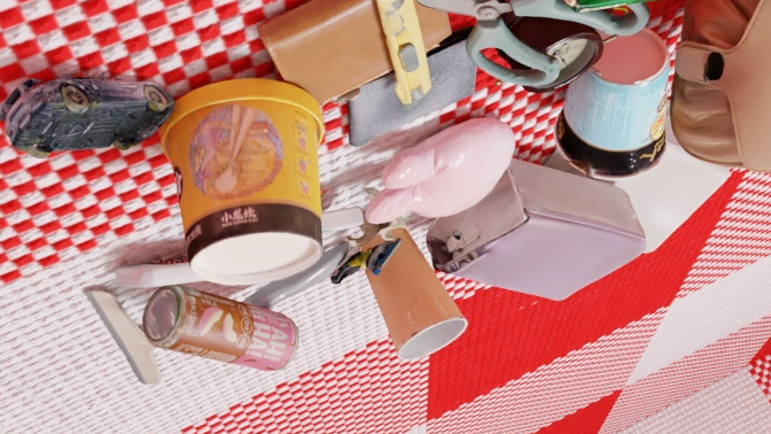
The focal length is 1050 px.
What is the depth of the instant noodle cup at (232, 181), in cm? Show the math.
Edge pixels: (242, 79), (242, 285)
Real span ≈ 14.9 cm
Span in pixels = 285 − 79 = 206 px
Distance = focal length × real span / span in pixels = 1050 × 14.9 / 206 = 75.9 cm
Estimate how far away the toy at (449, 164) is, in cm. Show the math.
Edge pixels: (364, 215), (514, 139)
Real span ≈ 15.6 cm
Span in pixels = √((514 − 364)² + (215 − 139)²) = 168 px
Distance = focal length × real span / span in pixels = 1050 × 15.6 / 168 = 97.5 cm
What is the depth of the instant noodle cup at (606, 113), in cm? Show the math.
Edge pixels: (615, 36), (615, 179)
Real span ≈ 13.1 cm
Span in pixels = 179 − 36 = 143 px
Distance = focal length × real span / span in pixels = 1050 × 13.1 / 143 = 96.2 cm
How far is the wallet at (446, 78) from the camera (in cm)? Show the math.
Edge pixels: (348, 131), (471, 59)
Real span ≈ 11.7 cm
Span in pixels = √((471 − 348)² + (131 − 59)²) = 143 px
Distance = focal length × real span / span in pixels = 1050 × 11.7 / 143 = 85.9 cm
